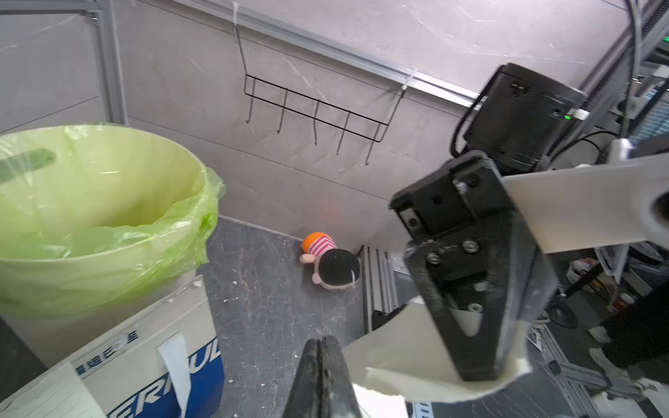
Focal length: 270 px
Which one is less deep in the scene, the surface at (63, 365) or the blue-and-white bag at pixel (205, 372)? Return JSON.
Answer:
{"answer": "surface at (63, 365)"}
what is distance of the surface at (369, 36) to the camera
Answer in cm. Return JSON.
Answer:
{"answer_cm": 55.2}
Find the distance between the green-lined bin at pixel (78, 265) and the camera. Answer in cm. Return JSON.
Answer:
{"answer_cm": 24.0}
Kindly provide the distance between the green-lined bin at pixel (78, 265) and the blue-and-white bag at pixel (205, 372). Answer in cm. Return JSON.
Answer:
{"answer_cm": 19.1}
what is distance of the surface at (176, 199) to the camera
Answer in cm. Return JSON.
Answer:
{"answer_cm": 43.7}
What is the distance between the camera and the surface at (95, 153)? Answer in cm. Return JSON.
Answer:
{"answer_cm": 39.8}
